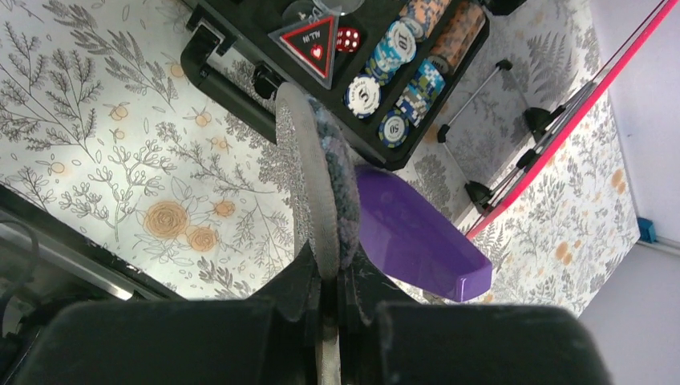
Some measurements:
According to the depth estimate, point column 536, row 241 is 64.8 centimeters from the camera.
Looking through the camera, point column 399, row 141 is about 37.8 centimeters away.
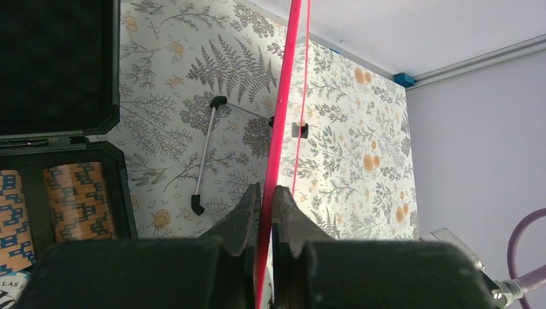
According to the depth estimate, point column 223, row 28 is 39.9 centimeters from the camera.
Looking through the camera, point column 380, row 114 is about 68.6 centimeters away.
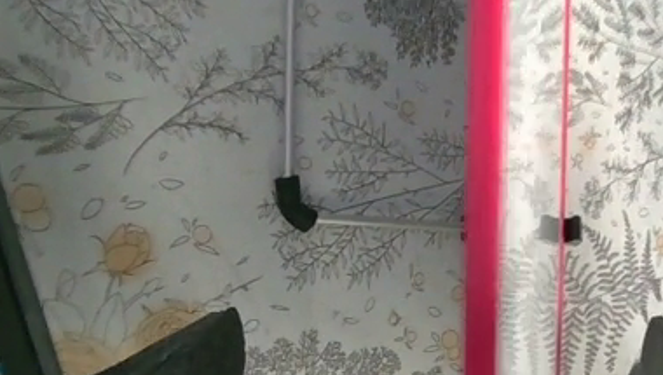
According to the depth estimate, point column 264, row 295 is 32.8 centimeters from the camera.
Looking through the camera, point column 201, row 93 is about 31.7 centimeters away.
